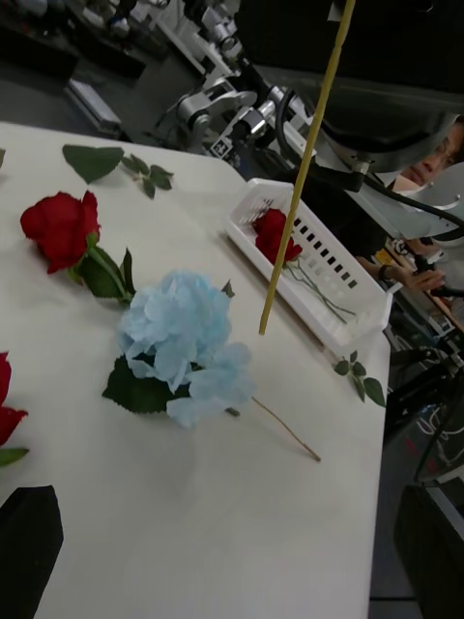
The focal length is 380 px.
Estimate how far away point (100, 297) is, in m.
0.400
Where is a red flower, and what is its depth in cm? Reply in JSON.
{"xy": [60, 228], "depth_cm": 36.1}
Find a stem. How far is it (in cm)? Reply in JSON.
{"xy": [318, 458], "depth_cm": 49.0}
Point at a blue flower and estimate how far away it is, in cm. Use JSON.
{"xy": [226, 379], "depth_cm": 34.1}
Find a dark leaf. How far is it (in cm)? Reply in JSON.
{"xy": [89, 164], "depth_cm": 55.1}
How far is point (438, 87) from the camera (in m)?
0.134
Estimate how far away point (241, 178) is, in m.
1.101
